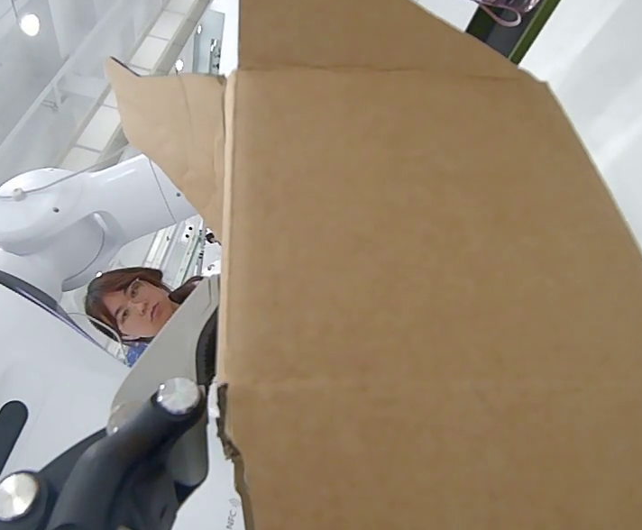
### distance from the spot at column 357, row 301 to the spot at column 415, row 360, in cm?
Straight line: 1.2 centimetres.

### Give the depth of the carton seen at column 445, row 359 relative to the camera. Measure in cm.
Approximately 6.7 centimetres.

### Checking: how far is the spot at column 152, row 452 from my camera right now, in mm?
It's roughly 69 millimetres from the lens.

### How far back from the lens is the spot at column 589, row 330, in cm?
Around 7.4 centimetres.

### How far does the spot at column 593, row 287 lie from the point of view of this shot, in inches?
Approximately 3.1 inches.

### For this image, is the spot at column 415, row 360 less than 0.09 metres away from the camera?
yes

